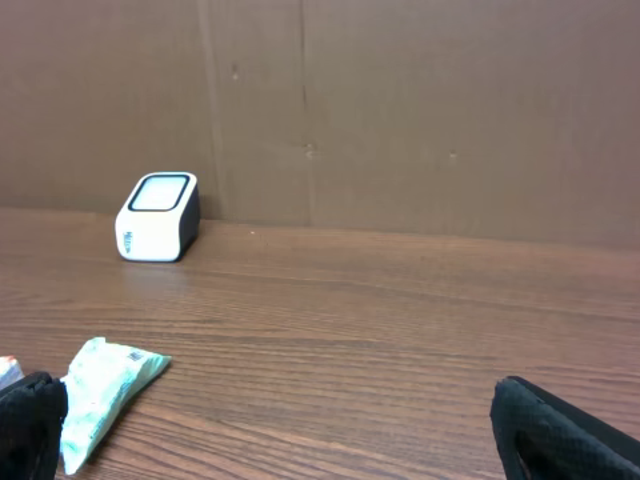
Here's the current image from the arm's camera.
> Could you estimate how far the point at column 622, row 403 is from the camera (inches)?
Its depth is about 13.5 inches.
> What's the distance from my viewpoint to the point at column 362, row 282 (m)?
Maybe 0.509 meters.
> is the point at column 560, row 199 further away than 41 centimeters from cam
Yes.
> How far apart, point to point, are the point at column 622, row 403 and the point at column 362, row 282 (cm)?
Roughly 25.6 centimeters in a straight line.
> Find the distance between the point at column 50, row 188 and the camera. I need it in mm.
Its depth is about 771 millimeters.
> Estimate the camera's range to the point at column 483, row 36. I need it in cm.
The point at column 483, row 36 sits about 51.3 centimeters away.
